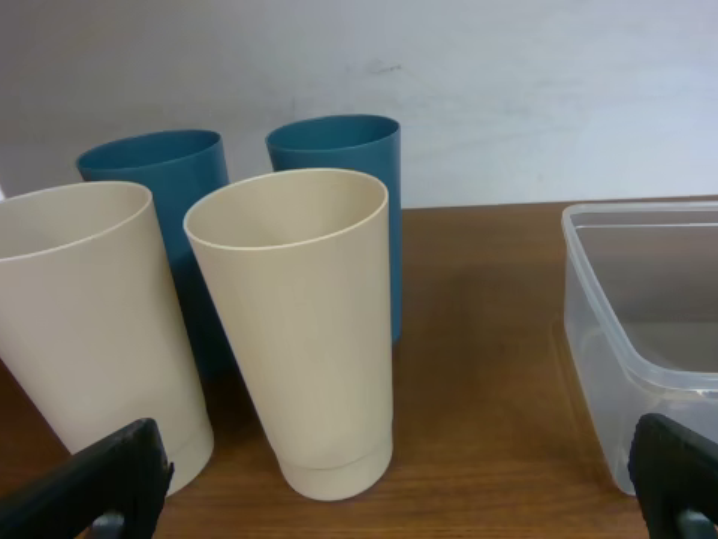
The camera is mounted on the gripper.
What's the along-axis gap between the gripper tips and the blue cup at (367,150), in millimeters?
219 mm
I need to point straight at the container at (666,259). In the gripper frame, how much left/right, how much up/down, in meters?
0.20 m right / 0.08 m down
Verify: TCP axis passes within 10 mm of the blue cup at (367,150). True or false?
false
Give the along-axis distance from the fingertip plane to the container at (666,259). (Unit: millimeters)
260 mm
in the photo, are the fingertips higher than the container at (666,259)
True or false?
false
